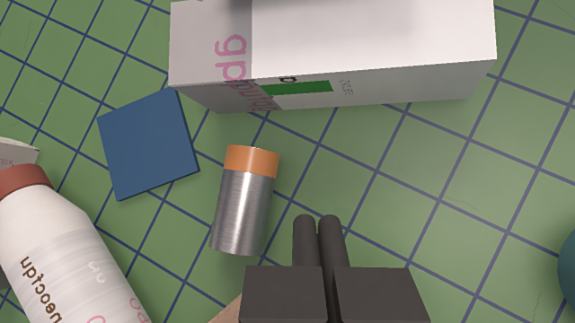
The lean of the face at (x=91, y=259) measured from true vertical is 19 degrees.
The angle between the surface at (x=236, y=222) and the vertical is 78 degrees.
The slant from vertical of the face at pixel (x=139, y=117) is 90 degrees.
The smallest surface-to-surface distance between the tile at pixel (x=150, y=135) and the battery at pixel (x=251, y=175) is 2 cm.
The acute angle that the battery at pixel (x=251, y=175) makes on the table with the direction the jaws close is 80 degrees.
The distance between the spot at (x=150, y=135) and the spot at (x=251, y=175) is 7 cm.
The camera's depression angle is 75 degrees.
